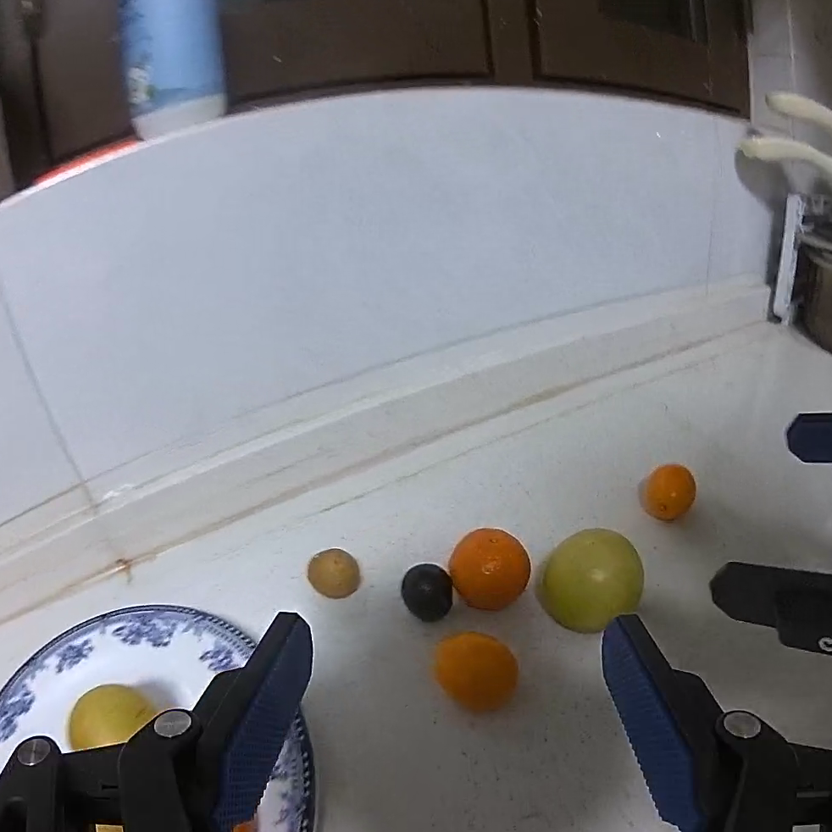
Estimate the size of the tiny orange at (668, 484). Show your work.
True size ≈ 3.5 cm
Edges: (668, 463), (668, 523)
Apparent size = 523 − 463 = 60 px
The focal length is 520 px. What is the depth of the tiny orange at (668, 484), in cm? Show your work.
Distance from the camera = focal length × true size / apparent size = 520 × 3.5 / 60 = 30.3 cm
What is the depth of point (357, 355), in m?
0.334
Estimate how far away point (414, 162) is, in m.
0.279
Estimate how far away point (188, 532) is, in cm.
31.6
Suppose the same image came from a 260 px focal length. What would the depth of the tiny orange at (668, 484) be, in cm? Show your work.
Distance from the camera = focal length × true size / apparent size = 260 × 3.5 / 60 = 15.2 cm
